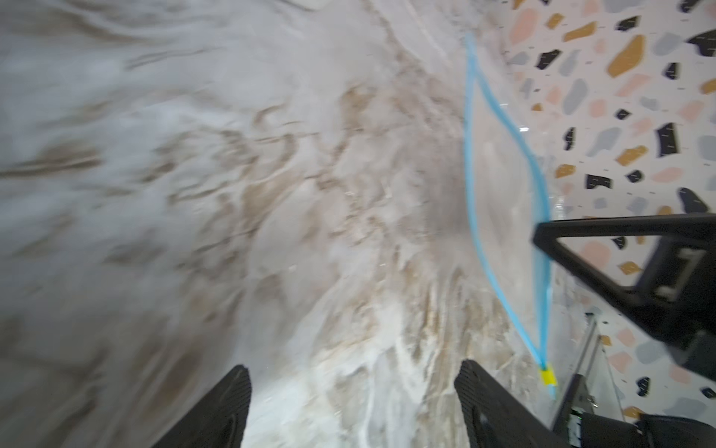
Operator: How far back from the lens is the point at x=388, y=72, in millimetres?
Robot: About 256mm.
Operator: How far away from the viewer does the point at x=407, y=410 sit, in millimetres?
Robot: About 186mm.
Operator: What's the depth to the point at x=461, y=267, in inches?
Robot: About 10.5in.
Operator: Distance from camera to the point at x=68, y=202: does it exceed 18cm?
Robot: No.
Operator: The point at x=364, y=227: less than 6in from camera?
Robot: No.
